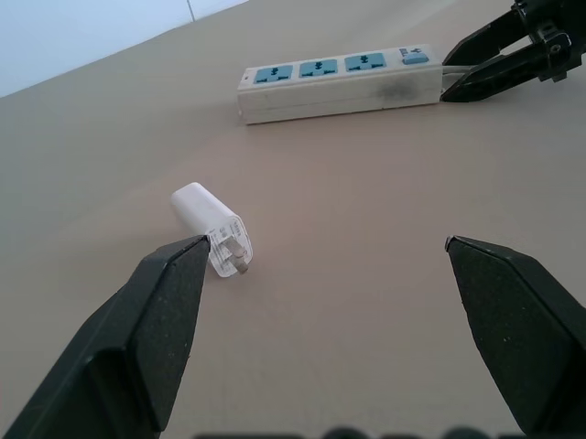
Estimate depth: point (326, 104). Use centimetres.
~32.0 centimetres
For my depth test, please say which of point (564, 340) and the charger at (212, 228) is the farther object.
the charger at (212, 228)
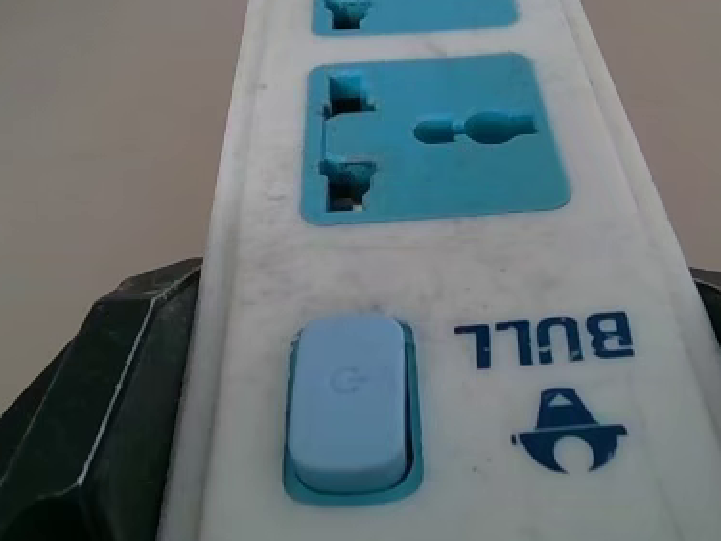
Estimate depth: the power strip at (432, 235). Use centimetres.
~8.7 centimetres
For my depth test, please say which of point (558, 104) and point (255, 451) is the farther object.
point (558, 104)
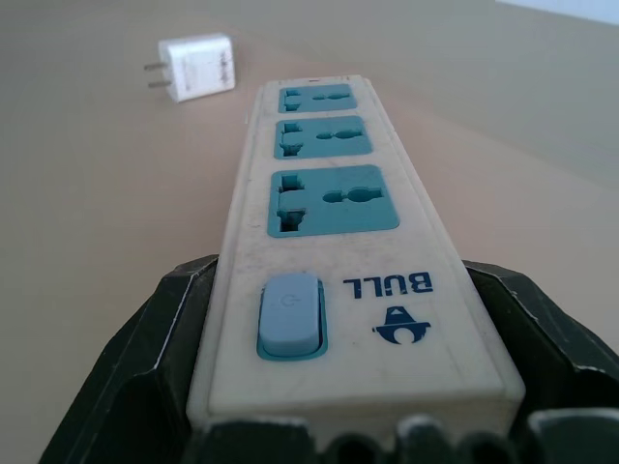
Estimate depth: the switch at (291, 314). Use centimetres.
~6.9 centimetres
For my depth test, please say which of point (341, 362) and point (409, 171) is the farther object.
point (409, 171)
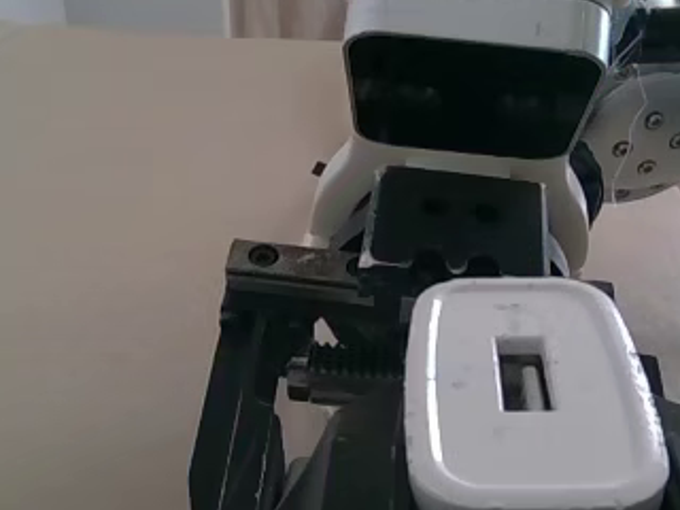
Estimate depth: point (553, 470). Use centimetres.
~6.6 centimetres
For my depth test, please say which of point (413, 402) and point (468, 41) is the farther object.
point (468, 41)
